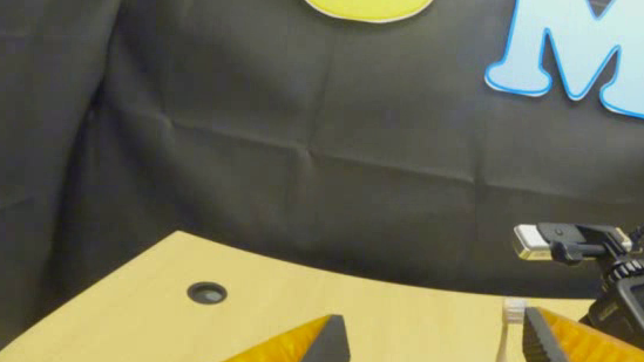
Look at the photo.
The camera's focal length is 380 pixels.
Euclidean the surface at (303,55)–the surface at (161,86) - 37.7 cm
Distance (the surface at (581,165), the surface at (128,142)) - 107.1 cm
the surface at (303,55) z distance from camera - 72.9 cm
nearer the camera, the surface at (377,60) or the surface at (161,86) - The surface at (377,60)
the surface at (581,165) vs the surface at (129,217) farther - The surface at (129,217)
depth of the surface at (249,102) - 77.9 cm
